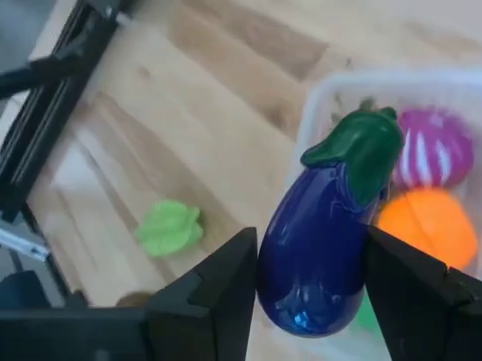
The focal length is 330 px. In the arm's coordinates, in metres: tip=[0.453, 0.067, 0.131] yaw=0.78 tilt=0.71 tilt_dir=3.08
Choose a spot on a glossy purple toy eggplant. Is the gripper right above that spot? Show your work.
Glossy purple toy eggplant: at (322, 246)
Where the gripper would land: (309, 238)
Offset right in the picture ≈ 0.011 m
Offset up in the picture ≈ -0.002 m
Picture right, in the arm's axes = (cos(yaw), sin(yaw)) = (cos(0.78), sin(0.78)) = (0.711, 0.703)
Picture up, in the arm's axes = (-sin(yaw), cos(yaw)) = (-0.703, 0.711)
Move = offset right · picture right + offset up · picture up = 0.011 · (0.711, 0.703) + (-0.002) · (-0.703, 0.711) = (0.009, 0.006) m
New position = tip + move = (0.453, 0.067) + (0.009, 0.006) = (0.462, 0.073) m
Length of the move = √(0.009² + 0.006²) = 0.011 m
Lined up (within 0.02 m)? 0.011 < 0.02, so yes
